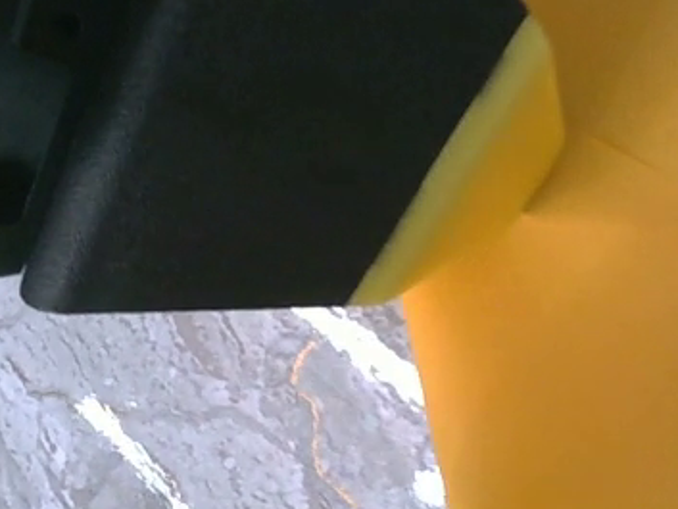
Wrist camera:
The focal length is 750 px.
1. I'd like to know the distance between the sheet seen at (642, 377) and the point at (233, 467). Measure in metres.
Somewhere around 0.083 metres.
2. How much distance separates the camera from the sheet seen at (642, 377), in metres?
Its depth is about 0.107 metres.
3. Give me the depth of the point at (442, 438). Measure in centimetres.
Looks like 12.5 centimetres.
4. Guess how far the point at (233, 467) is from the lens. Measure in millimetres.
The point at (233, 467) sits about 152 millimetres away.
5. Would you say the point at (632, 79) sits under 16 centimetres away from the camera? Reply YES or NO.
YES
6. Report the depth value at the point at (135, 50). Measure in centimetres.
Looks like 6.5 centimetres.
